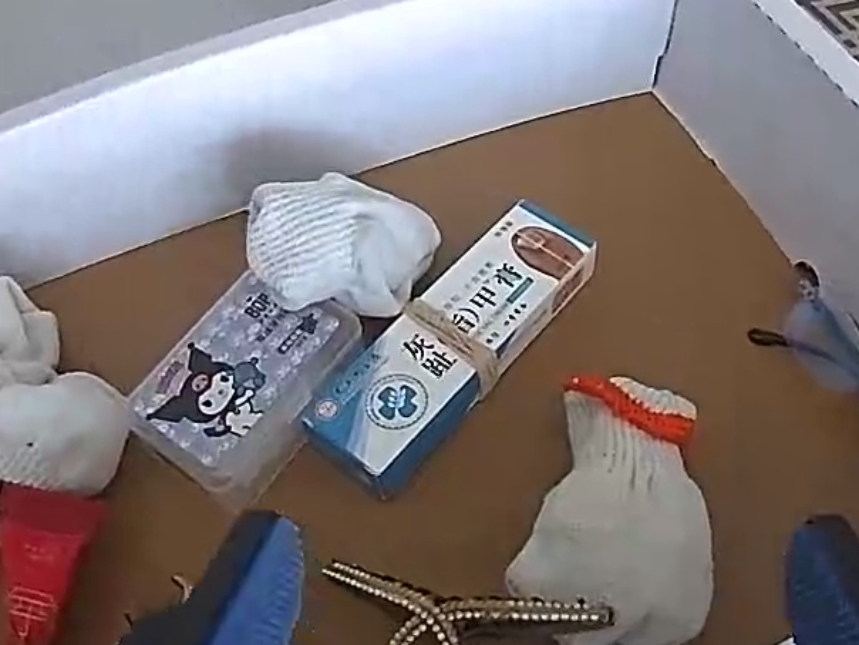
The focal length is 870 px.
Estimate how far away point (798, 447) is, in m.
0.334
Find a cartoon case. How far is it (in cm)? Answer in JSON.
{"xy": [243, 385], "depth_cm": 30.9}
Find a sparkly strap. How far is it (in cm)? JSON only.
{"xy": [443, 641], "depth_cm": 25.8}
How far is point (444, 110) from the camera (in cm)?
40.6
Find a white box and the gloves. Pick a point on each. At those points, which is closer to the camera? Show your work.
White box: at (179, 164), depth ≈ 36.0 cm
Gloves: at (620, 534), depth ≈ 28.1 cm
Compare the depths: 28.1 < 36.0
Answer: gloves
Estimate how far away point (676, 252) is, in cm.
39.1
